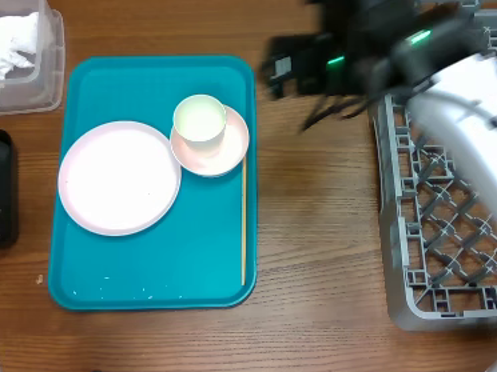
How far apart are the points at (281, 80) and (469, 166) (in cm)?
24.3
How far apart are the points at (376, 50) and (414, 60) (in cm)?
4.3
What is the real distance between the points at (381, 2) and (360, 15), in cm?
2.7
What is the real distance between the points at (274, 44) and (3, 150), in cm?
33.2
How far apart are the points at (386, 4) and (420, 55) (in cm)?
7.8
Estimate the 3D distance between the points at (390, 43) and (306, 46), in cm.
16.3
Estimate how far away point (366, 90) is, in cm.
68.8
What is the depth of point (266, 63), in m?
0.70
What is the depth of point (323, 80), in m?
0.66
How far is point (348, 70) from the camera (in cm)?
62.1
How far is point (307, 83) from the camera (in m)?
0.65
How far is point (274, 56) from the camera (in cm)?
65.5
